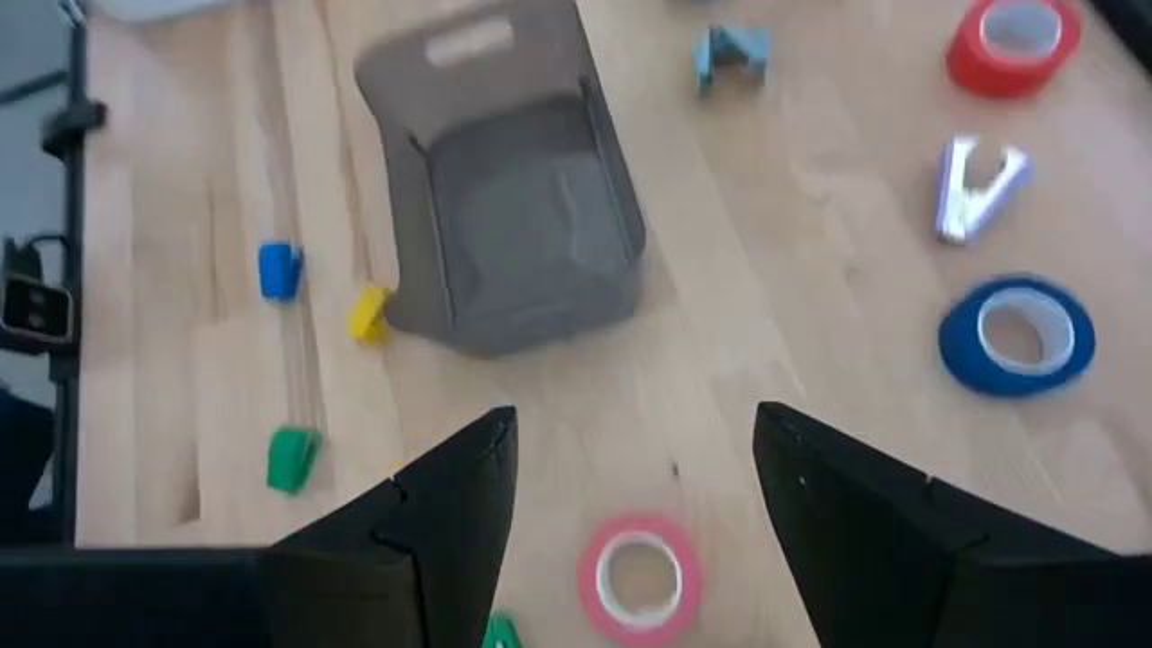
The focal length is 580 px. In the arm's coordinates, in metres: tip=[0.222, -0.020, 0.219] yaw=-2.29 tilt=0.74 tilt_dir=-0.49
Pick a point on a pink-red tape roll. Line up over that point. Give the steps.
Pink-red tape roll: at (638, 528)
Spot straight below the gripper: (684, 504)
Offset right in the picture ≈ -0.024 m
Offset up in the picture ≈ -0.013 m
Picture right, in the arm's axes = (cos(yaw), sin(yaw)) = (cos(-2.29), sin(-2.29)) = (-0.659, -0.752)
Picture up, in the arm's axes = (-sin(yaw), cos(yaw)) = (0.752, -0.659)
Move = offset right · picture right + offset up · picture up = -0.024 · (-0.659, -0.752) + (-0.013) · (0.752, -0.659) = (0.006, 0.027) m
Goal = tip + move = (0.222, -0.020) + (0.006, 0.027) = (0.228, 0.007) m
Length of the move = √(0.006² + 0.027²) = 0.028 m
Lined up before moving (within 0.02 m)? 0.028 ≥ 0.02, so no
